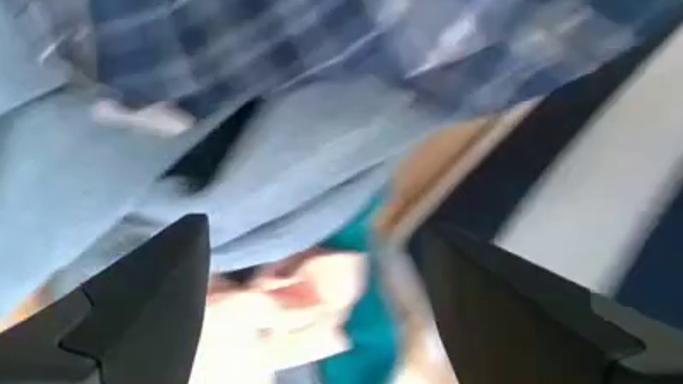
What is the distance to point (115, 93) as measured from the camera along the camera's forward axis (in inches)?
5.55

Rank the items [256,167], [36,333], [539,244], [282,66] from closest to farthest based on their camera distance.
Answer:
1. [36,333]
2. [282,66]
3. [256,167]
4. [539,244]

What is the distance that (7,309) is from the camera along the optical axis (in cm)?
20.7

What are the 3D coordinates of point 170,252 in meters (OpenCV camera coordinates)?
(-0.027, 0.010, 0.087)

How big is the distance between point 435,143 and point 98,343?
349 millimetres

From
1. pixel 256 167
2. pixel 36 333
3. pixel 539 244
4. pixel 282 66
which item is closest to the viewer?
pixel 36 333

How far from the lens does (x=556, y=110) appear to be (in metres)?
0.36

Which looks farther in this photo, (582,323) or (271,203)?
(271,203)

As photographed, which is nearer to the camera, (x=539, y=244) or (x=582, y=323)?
(x=582, y=323)

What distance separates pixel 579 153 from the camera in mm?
322

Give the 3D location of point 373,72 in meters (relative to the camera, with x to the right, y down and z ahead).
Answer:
(0.009, -0.036, 0.169)

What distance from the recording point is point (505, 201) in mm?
332

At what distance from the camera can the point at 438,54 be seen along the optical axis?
0.560ft

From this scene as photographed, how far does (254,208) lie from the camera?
0.22 meters

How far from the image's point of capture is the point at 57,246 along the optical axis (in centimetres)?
19.6

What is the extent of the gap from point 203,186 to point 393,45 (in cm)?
8.9

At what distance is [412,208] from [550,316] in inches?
12.44

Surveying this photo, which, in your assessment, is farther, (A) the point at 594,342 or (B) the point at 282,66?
(B) the point at 282,66

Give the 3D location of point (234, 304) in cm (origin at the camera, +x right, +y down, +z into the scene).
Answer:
(-5.2, 5.4, 26.7)

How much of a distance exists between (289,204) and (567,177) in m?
0.17

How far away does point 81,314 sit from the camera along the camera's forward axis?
6.6 centimetres

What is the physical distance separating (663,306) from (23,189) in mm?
246

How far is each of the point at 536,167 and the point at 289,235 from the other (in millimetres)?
165
